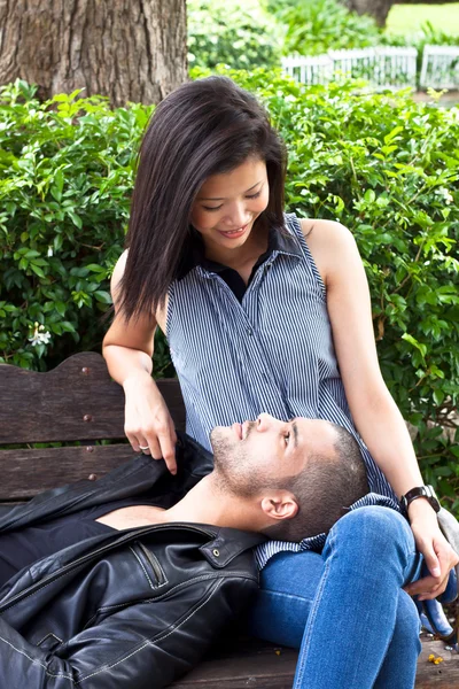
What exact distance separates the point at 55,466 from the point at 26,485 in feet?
0.34

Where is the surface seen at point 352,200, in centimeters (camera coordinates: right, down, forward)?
(43, -50, 355)

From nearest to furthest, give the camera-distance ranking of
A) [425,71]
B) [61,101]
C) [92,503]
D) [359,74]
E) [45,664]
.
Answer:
[45,664] < [92,503] < [61,101] < [359,74] < [425,71]

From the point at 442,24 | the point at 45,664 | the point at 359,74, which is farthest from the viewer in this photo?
the point at 442,24

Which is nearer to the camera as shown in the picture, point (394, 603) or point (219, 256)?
point (394, 603)

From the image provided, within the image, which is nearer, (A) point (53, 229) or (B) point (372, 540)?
(B) point (372, 540)

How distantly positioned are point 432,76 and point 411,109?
12.4 m

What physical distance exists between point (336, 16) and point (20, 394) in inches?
560

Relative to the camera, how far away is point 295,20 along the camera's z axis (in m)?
15.5

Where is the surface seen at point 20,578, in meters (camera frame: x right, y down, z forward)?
(-0.53, 0.59, 2.60)

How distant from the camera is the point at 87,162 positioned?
3.46m

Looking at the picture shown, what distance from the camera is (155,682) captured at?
2393 millimetres

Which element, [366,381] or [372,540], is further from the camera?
[366,381]

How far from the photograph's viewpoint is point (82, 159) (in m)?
3.44

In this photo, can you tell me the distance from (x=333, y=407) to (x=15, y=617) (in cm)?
107

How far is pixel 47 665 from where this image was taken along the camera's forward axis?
231 centimetres

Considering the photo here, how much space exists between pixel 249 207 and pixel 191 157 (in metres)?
0.22

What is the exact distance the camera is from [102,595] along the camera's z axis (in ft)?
8.32

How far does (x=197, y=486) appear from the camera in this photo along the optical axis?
283cm

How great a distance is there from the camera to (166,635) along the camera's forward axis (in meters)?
2.41

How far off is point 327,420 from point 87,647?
2.99 ft

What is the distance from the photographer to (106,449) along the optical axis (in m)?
3.21

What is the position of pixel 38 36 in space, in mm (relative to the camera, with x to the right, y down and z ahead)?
(-797, -1286, 4258)
